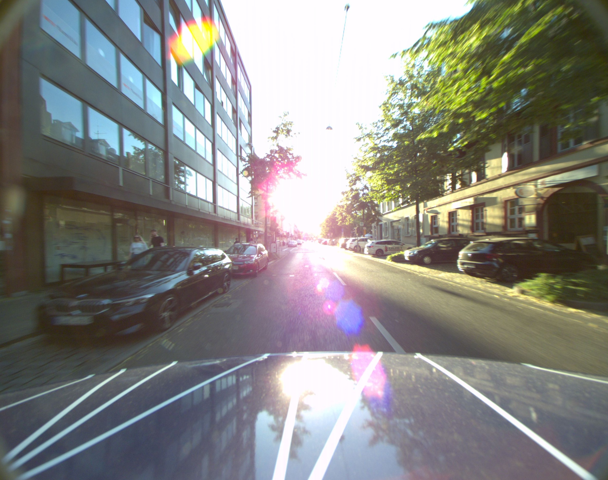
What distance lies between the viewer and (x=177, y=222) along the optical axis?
12.8 m

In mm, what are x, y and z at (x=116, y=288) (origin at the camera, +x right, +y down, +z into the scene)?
(-3263, 843, 3836)

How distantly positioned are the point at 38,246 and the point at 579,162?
20.5 metres

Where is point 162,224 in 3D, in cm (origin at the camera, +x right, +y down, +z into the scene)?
(-738, -79, 1154)

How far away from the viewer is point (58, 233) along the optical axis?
268 inches

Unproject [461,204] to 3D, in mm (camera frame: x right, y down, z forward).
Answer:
(12454, -2836, 17122)

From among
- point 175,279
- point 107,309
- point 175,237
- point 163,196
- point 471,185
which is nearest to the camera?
point 107,309

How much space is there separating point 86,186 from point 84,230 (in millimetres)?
2194

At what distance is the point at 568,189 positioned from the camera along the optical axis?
10277mm

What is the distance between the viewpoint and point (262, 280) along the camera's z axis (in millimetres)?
9737

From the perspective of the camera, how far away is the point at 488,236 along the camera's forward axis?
577 inches

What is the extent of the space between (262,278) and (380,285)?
5218 mm

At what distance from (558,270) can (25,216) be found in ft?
52.2

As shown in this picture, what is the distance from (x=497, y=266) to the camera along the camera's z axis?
687 centimetres

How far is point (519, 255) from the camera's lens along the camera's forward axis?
7088 mm

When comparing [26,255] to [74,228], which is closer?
[26,255]

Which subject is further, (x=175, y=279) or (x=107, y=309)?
(x=175, y=279)

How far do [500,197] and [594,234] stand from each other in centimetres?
450

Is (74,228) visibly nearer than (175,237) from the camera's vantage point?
Yes

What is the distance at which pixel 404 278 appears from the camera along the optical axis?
918 cm

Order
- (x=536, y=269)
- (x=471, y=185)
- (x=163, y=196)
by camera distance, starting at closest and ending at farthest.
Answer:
(x=536, y=269)
(x=163, y=196)
(x=471, y=185)

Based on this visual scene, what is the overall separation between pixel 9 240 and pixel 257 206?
138 feet

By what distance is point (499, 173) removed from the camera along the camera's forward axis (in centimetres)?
1383
